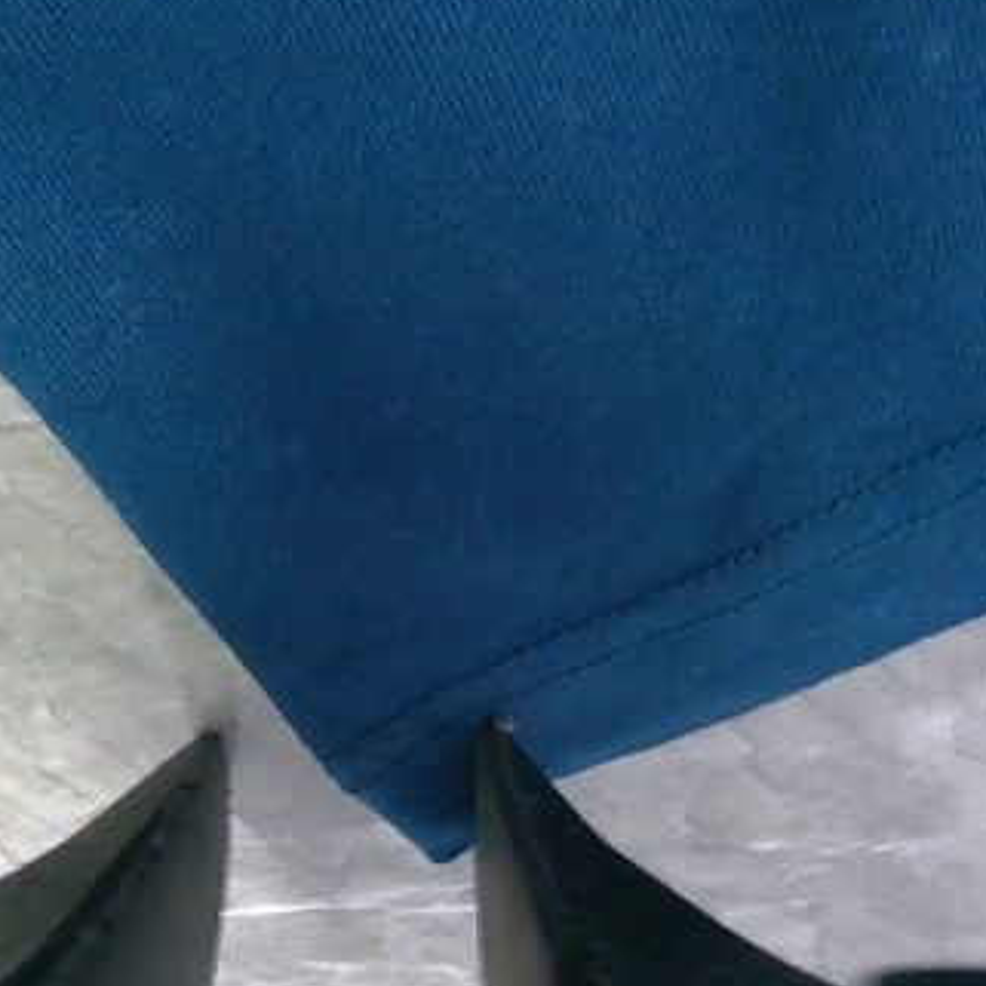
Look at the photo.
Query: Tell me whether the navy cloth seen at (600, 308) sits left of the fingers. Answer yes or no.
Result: No
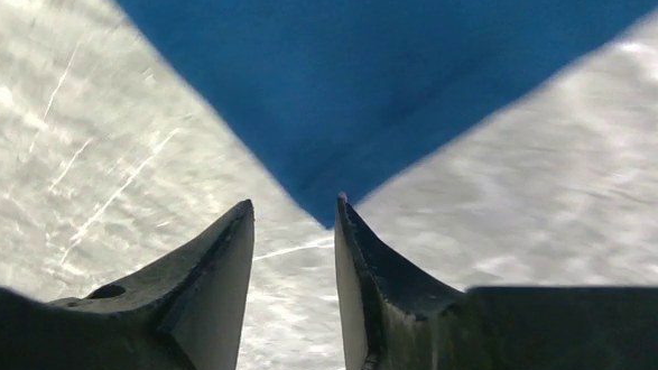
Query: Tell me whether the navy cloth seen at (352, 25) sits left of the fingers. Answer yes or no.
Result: No
